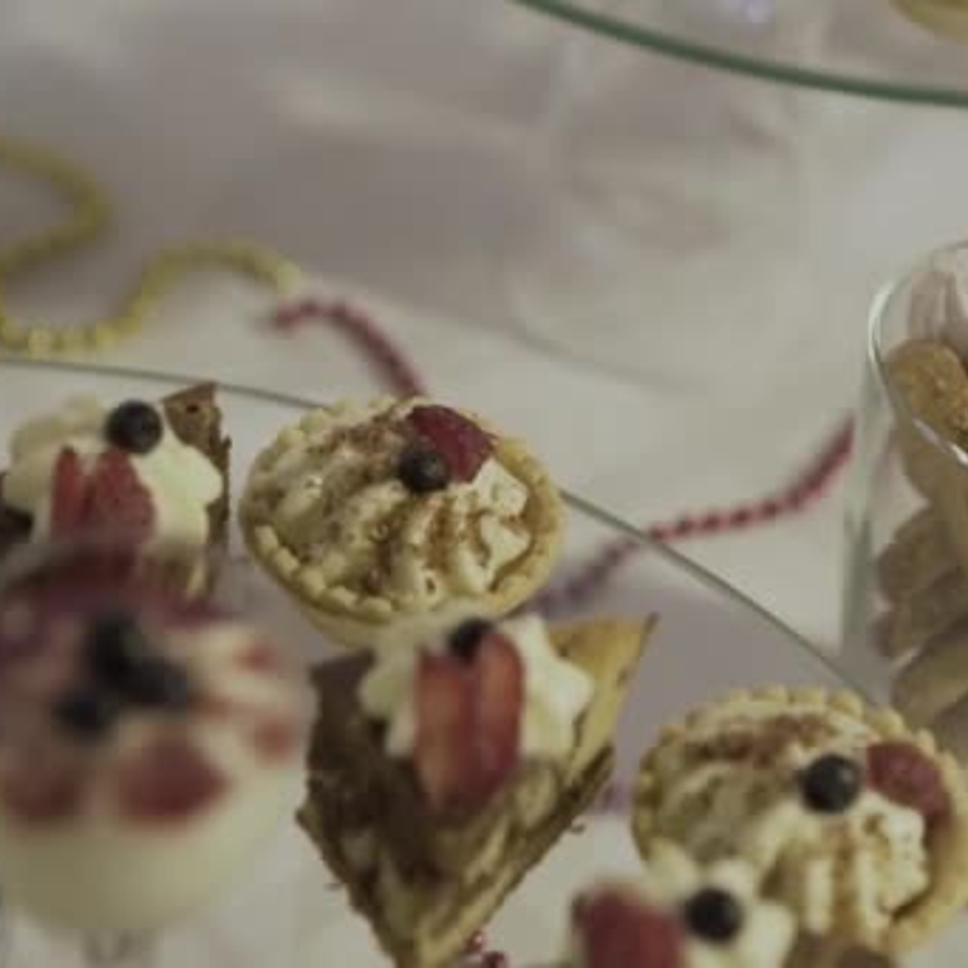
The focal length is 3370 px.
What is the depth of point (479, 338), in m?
0.827
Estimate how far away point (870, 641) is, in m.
0.719
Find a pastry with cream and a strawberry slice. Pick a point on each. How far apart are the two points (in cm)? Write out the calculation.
Pastry with cream: pixel (117, 742), depth ≈ 51.0 cm
Strawberry slice: pixel (468, 726), depth ≈ 58.3 cm
Gap across the image ≈ 4.9 cm
Depth gap = 58.3 - 51.0 = 7.3 cm
Straight-line distance = √(gap across the image² + depth gap²) = √(4.9² + 7.3²) = 8.8 cm
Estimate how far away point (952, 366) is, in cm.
69.0
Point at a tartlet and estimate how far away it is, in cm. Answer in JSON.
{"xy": [819, 810], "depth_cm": 60.1}
